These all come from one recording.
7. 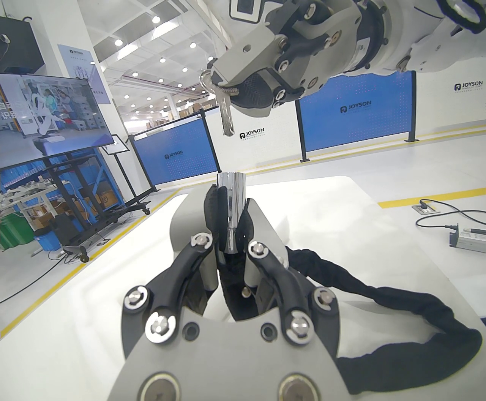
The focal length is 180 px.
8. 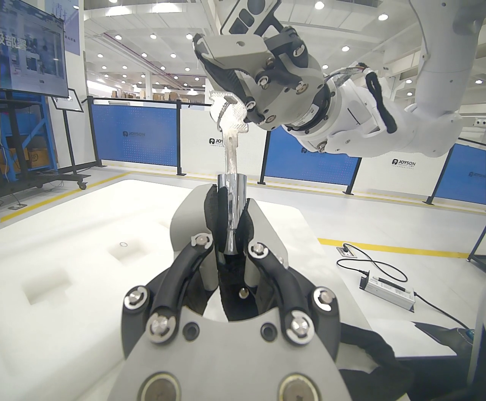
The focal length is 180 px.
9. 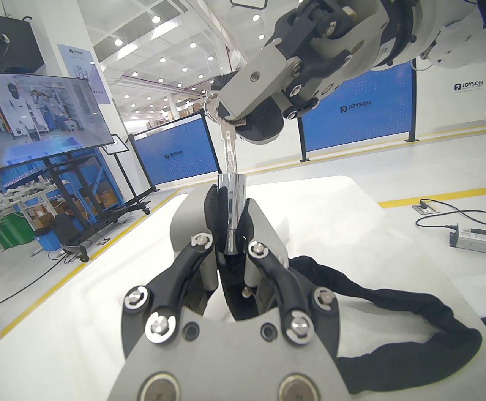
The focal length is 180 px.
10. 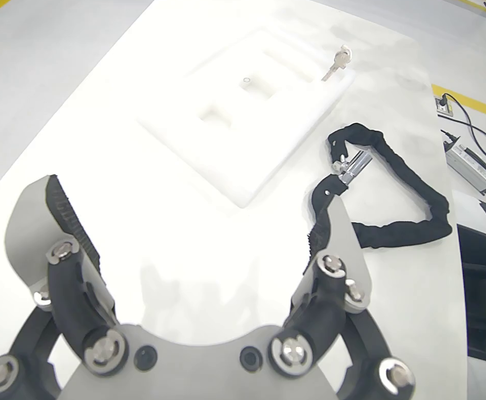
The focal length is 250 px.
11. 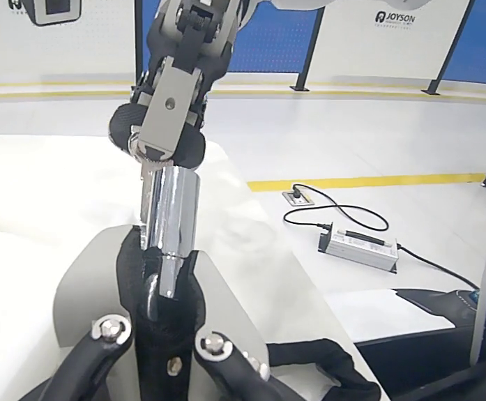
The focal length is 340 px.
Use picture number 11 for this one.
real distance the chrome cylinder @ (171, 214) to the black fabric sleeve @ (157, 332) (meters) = 0.04
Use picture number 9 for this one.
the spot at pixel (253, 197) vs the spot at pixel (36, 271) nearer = spot at pixel (253, 197)
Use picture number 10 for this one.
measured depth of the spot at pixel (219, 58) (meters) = 0.37
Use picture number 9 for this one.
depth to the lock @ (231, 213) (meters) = 0.12
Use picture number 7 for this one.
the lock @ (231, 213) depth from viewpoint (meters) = 0.12
